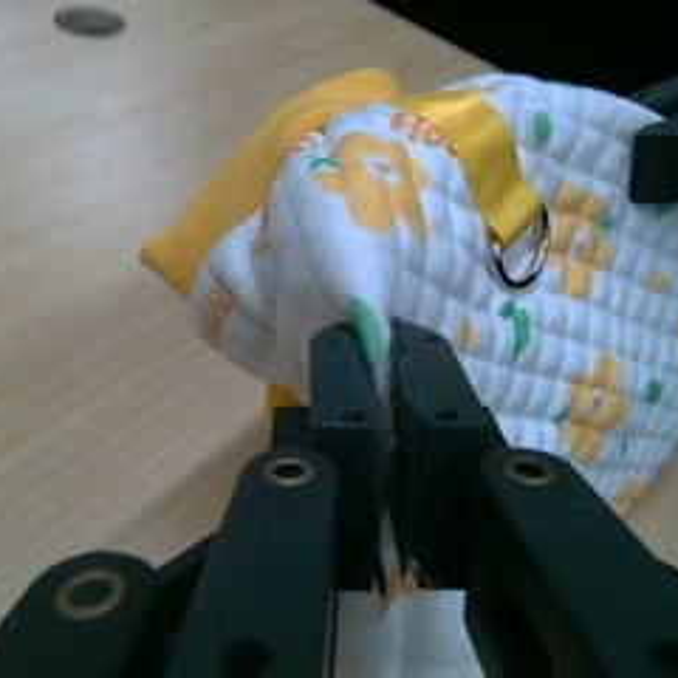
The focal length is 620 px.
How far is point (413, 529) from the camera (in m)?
0.082
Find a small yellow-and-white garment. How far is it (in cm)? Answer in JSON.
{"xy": [346, 221], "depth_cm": 11.1}
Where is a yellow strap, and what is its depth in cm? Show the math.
Position in the image: (478, 134)
Endpoints: (436, 94), (530, 218)
Size in pixels = √((530 − 436)² + (218 − 94)²) = 156 px
True size ≈ 4.0 cm
Distance from the camera = focal length × true size / size in pixels = 620 × 4.0 / 156 = 15.9 cm
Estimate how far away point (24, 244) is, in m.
0.288
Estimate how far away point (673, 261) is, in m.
0.193
